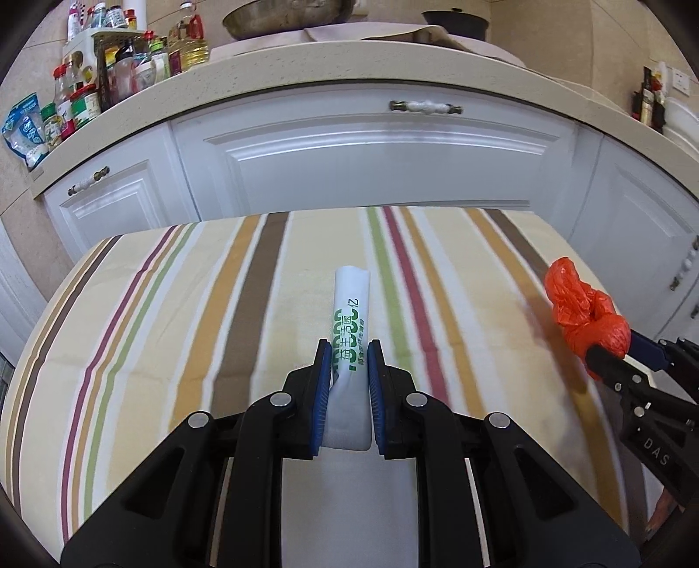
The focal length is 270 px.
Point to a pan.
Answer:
(284, 17)

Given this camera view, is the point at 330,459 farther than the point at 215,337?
No

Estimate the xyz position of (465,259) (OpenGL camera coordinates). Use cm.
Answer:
(11.2, 2.3, -24.7)

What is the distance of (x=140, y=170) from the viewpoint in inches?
12.30

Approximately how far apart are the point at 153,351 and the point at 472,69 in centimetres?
52.6

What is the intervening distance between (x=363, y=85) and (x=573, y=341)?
384 mm

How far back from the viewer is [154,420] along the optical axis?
0.14 meters

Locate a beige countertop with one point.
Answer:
(305, 65)

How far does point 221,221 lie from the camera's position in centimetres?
32.5

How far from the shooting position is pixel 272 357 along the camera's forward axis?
0.18m

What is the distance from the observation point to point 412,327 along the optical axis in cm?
19.3

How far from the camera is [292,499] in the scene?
10.9 cm

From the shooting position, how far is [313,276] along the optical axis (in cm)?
23.8

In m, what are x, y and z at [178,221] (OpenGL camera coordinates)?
(-0.302, 0.106, -0.395)

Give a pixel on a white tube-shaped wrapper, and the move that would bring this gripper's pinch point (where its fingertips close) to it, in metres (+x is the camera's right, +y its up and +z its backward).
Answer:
(351, 306), offset (0.001, 0.024, 0.002)

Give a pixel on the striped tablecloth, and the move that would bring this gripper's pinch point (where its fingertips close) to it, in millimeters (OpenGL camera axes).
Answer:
(174, 315), offset (-161, 5, -78)

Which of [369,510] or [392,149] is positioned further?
[392,149]

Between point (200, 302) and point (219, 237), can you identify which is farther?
point (219, 237)

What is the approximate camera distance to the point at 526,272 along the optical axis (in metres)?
0.23

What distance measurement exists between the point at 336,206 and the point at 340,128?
0.442 feet

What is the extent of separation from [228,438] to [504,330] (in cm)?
19.6
